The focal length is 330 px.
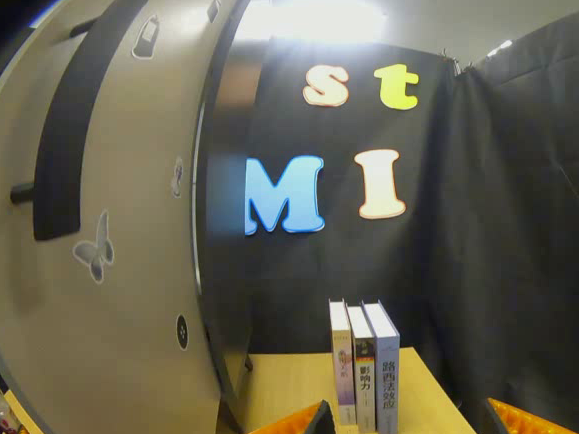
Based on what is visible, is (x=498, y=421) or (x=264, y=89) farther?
(x=264, y=89)

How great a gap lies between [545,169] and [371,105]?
744 mm

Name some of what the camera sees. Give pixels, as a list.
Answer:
- black bar handle [70, 110]

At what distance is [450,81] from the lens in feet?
4.207

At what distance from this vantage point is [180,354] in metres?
0.311

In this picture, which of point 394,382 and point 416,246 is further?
point 416,246

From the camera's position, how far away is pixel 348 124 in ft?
3.815

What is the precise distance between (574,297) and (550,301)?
7.9cm

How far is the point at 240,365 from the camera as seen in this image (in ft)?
1.705

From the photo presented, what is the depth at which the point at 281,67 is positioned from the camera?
127.9 centimetres

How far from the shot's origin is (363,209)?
102.0 centimetres

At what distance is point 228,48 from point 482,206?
3.013 feet

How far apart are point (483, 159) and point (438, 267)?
47.3 cm

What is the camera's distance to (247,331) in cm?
67.0

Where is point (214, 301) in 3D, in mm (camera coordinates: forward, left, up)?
(435, 113, -127)

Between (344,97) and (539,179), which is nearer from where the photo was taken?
(539,179)

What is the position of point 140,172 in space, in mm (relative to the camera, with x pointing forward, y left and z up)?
(257, 134, 47)

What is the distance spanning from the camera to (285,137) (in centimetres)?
111.5
